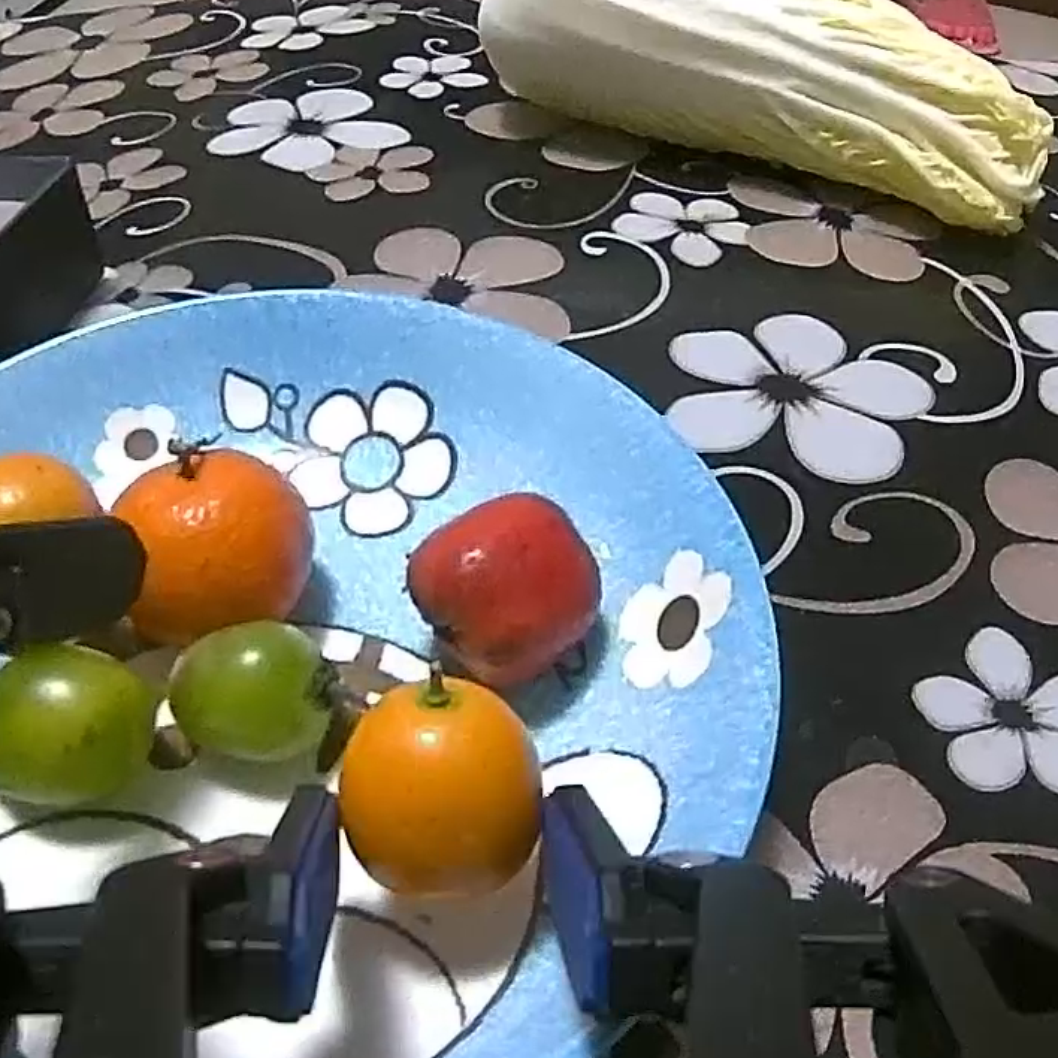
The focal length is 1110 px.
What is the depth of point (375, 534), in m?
0.25
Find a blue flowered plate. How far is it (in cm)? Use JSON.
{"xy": [402, 414], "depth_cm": 25.8}
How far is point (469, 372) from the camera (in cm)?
25.0
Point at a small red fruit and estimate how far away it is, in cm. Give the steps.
Position in the image: (502, 583)
Opposite edges: (441, 639), (580, 535)
Span in the image = sqrt((580 - 441)^2 + (639 - 535)^2) = 174 px
Real span ≈ 3.2 cm
Distance from the camera = focal length * real span / span in the image = 1110 * 3.2 / 174 = 20.4 cm
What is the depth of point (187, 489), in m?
0.21
